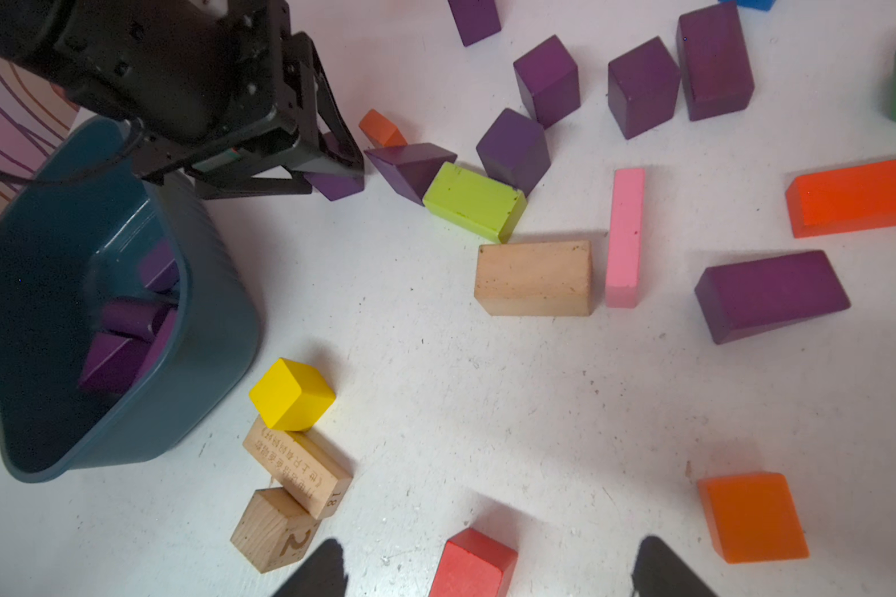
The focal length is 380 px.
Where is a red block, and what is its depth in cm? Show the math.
Pixel: (473, 584)
Opposite edges: (436, 572), (505, 595)
Span in pixels = √((505 - 436)² + (595 - 572)²) = 73 px
Physical span ≈ 3.3 cm
Depth = focal length · physical span / span in pixels = 380 · 3.3 / 73 = 17.2 cm
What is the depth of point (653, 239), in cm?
21.6
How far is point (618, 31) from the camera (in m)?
0.26
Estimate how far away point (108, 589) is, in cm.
27.6
